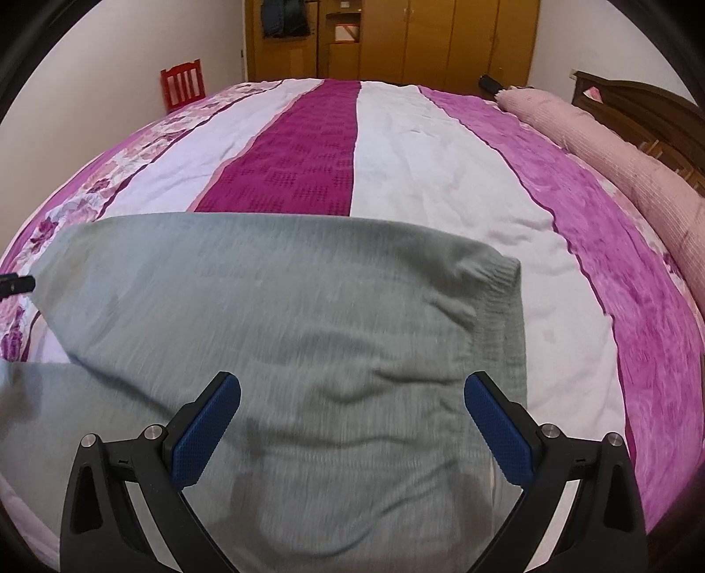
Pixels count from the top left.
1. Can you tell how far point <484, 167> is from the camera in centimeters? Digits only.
36.2
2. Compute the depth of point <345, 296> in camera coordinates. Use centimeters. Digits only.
19.4
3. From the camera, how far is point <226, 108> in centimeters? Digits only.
59.5
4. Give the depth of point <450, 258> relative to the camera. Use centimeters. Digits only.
18.4
